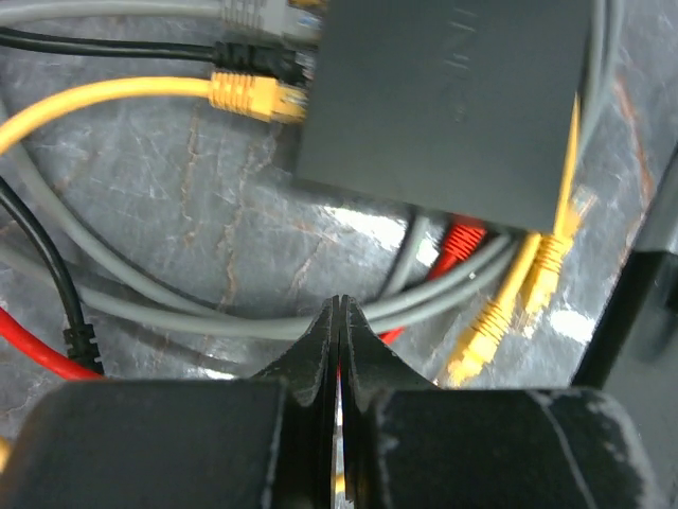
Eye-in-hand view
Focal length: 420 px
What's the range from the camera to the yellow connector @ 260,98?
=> 14.5 cm
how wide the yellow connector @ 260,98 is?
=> 1.4 cm
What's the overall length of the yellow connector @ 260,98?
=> 3.3 cm
